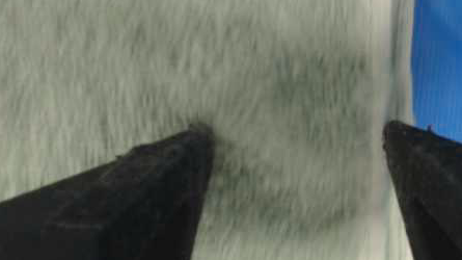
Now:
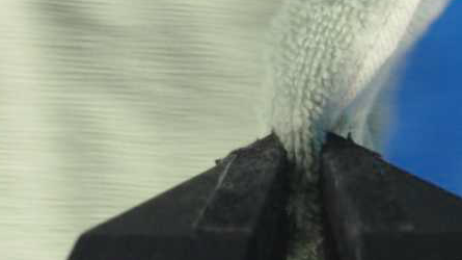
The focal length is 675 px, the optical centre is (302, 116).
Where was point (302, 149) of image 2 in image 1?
moved
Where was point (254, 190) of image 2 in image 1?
on the gripper
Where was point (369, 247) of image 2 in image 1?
on the gripper
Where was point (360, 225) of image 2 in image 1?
on the gripper
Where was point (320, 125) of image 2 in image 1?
moved
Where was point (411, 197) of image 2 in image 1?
on the gripper
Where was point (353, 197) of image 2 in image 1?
on the gripper
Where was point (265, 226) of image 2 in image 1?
on the gripper
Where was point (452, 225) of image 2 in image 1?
on the gripper
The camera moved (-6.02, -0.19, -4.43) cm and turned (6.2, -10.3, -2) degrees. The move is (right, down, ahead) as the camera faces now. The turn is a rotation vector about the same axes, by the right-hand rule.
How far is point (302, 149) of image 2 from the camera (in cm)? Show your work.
Match in image 1: it moved, so can't triangulate
Estimated depth ≈ 13.0 cm
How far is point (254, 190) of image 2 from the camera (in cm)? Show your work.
Match in image 1: it moves with the camera, so can't triangulate
Estimated depth ≈ 10.5 cm
